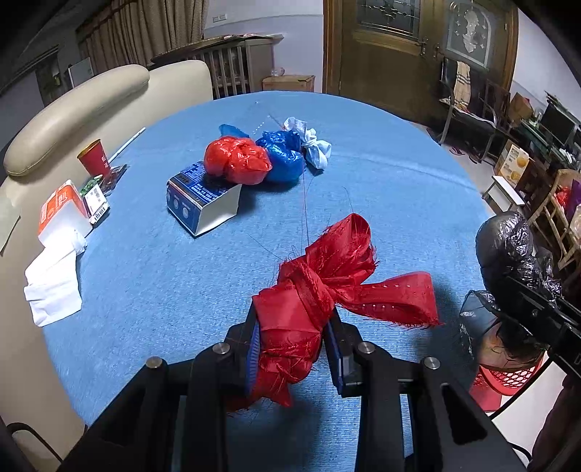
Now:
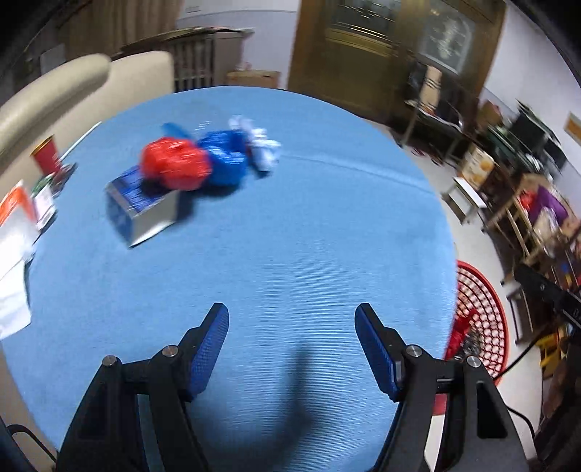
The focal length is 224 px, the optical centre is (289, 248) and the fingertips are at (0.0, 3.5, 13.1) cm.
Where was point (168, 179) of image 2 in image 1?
[233, 174]
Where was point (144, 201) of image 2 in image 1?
[208, 194]
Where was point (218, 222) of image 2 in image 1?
[279, 215]
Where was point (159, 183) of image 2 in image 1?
[224, 178]
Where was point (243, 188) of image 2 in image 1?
[299, 185]
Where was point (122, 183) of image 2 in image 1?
[185, 178]
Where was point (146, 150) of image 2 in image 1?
[211, 147]
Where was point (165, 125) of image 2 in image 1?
[222, 126]
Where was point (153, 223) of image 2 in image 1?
[217, 215]
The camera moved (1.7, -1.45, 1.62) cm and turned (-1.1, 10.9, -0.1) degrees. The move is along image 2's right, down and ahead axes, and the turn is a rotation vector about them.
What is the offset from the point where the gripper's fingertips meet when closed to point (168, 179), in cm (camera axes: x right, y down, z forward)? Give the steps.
In image 1: (233, 174)
Lens distortion: too large to triangulate
Estimated depth: about 17.4 cm
Right of the camera: about -10.9 cm
Down from the camera: about -6.2 cm
From the fingertips = (right, down, depth) - fingertips = (-10.9, -6.2, 17.4) - (0.0, 3.5, 13.1) = (-10.9, -9.7, 4.3) cm
Would closing now pinch that exact spot? no
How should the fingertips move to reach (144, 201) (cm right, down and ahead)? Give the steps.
In image 1: (208, 194)
Lens distortion: too large to triangulate
Estimated depth: about 18.3 cm
Right of the camera: about -14.2 cm
Down from the camera: about -4.6 cm
From the fingertips = (right, down, depth) - fingertips = (-14.2, -4.6, 18.3) - (0.0, 3.5, 13.1) = (-14.2, -8.1, 5.2) cm
Would closing now pinch that exact spot? no
